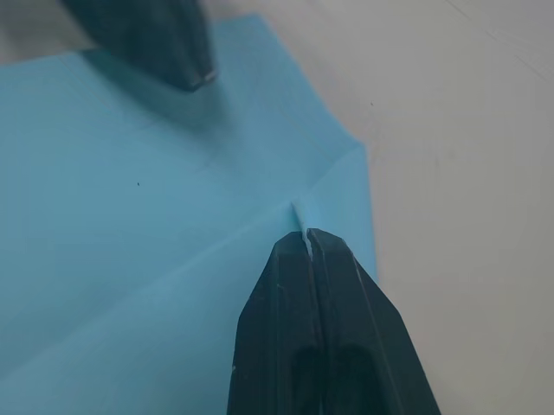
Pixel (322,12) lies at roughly 17.8 cm from the camera.
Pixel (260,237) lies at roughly 10.5 cm from the camera.
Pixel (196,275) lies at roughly 9.5 cm from the camera.
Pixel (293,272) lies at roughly 7.0 cm from the camera.
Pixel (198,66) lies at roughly 9.7 cm from the camera.
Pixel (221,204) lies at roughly 10.7 cm from the camera.
